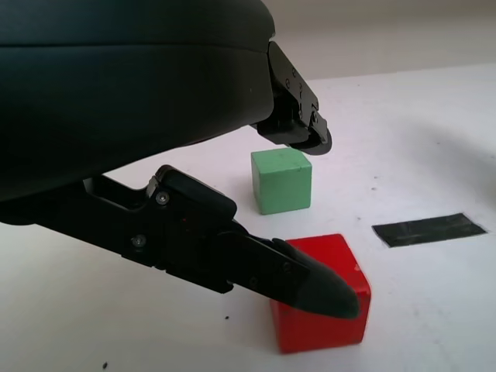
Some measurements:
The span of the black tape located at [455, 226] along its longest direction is 8.0 cm.
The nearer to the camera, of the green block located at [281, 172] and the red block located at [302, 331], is the red block.
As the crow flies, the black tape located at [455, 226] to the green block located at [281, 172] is 15.1 cm.
